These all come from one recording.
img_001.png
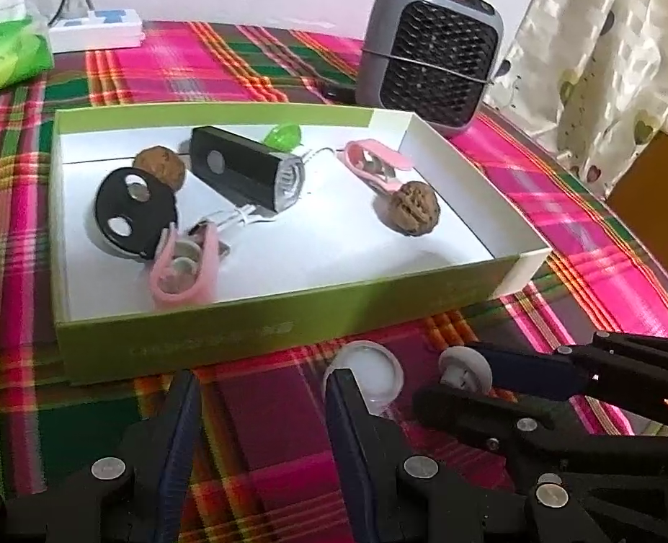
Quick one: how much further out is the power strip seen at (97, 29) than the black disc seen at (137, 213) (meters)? 0.159
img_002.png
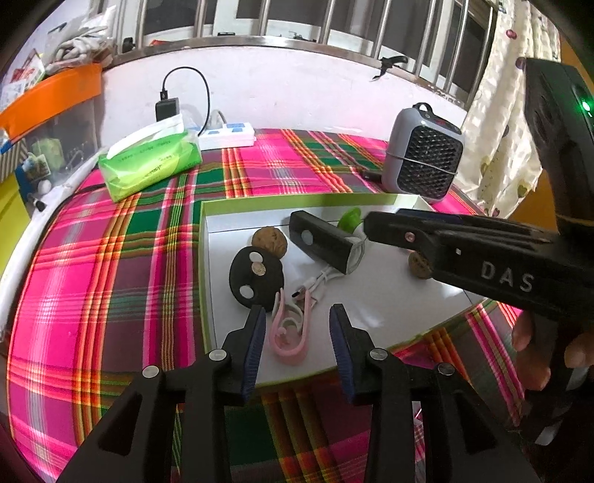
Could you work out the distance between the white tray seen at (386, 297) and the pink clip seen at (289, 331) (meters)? 0.092
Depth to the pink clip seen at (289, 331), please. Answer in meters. 0.129
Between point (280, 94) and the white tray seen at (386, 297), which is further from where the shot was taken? point (280, 94)
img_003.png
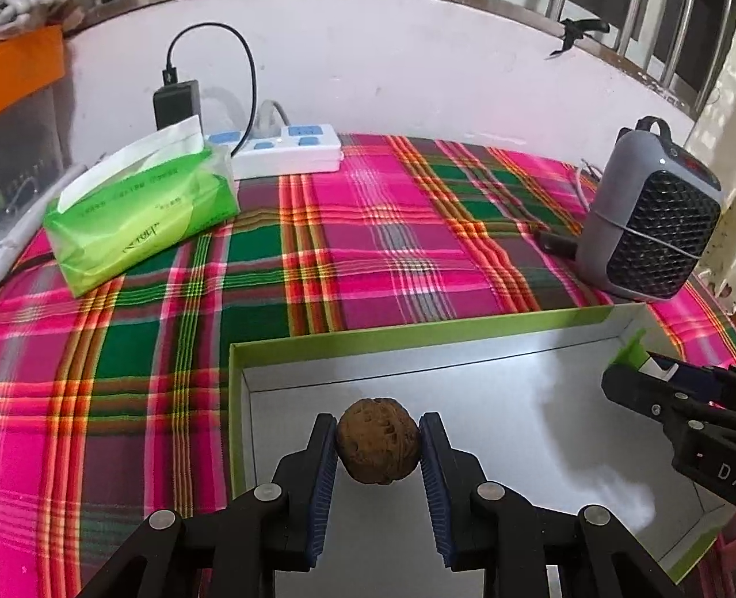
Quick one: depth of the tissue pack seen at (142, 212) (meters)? 0.196
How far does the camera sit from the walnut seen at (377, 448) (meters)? 0.100
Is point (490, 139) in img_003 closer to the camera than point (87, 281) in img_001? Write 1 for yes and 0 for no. 0
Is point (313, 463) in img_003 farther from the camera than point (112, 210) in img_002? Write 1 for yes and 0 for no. 0
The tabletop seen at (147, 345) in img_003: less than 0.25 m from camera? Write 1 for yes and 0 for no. 1
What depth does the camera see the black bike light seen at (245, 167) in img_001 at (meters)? 0.205
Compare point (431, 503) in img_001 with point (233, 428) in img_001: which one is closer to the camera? point (431, 503) in img_001
